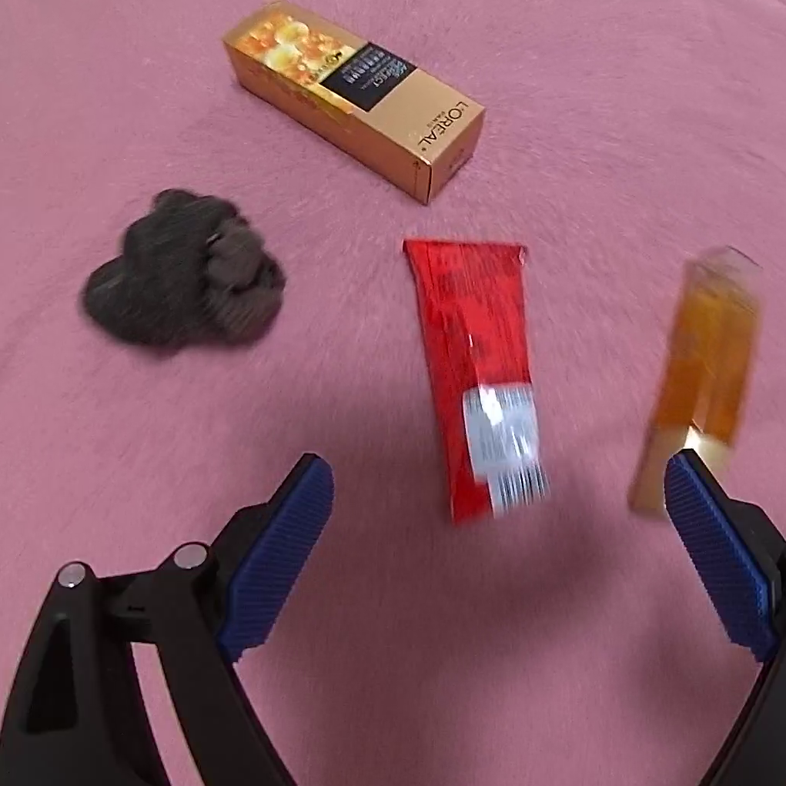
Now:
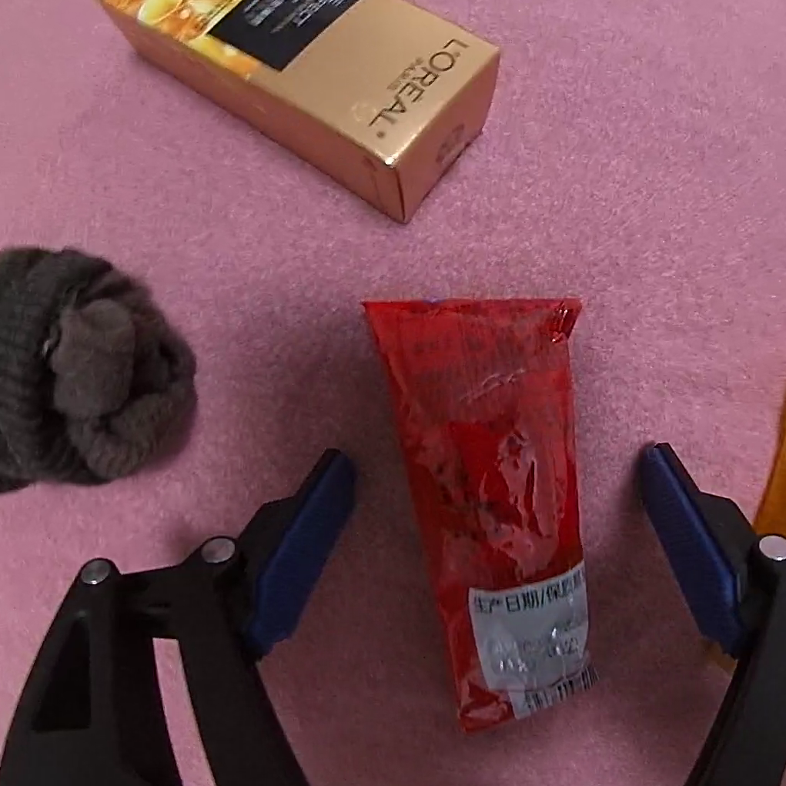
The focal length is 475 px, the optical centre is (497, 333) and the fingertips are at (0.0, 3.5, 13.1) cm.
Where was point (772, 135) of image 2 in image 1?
[667, 156]
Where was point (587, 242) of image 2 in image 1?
[533, 220]
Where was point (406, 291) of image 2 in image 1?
[429, 237]
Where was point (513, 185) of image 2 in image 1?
[490, 186]
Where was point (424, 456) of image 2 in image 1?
[438, 317]
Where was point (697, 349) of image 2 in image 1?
[606, 287]
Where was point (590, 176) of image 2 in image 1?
[536, 183]
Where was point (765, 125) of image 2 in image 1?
[662, 150]
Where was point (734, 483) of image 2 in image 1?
[640, 377]
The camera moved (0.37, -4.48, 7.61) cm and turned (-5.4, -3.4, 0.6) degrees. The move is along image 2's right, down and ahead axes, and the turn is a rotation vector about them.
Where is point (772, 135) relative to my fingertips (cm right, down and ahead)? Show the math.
Match in image 1: (667, 156)
Lens distortion: too large to triangulate
Depth by eye ≈ 14.2 cm
Right of the camera ≈ 10.1 cm
Down from the camera ≈ -7.3 cm
Offset = (right, down, depth) - fingertips = (10.1, -7.3, 14.2) - (0.0, 3.5, 13.1) = (10.1, -10.8, 1.1) cm
Between the fingers? no
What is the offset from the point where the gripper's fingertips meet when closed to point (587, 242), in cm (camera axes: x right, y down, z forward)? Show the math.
Match in image 1: (533, 220)
Lens distortion: small
With the camera's turn undone = (533, 220) rotated by (5.4, 3.4, -0.6) degrees = (561, 170)
Shift in y = 170 - 242 = -72 px
Pixels from centre = 170 - 333 = -163 px
Depth = (focal length * move down - pixels from centre * move ahead) / shift = (475 * (-4.48) - (-163) * 7.61) / (-72) = (-2128 - (-1240.43)) / (-72) = -887.57 / (-72) = 12.3 cm
Right of the camera = (x - centre x) * depth / focal length = (587 - 497) * 12.3 / 475 = 2.3 cm
Down from the camera = (y - centre y) * depth / focal length = (242 - 333) * 12.3 / 475 = -2.4 cm
Offset = (right, down, depth) - fingertips = (2.3, -2.4, 12.3) - (0.0, 3.5, 13.1) = (2.3, -5.9, -0.8) cm
Between the fingers? no
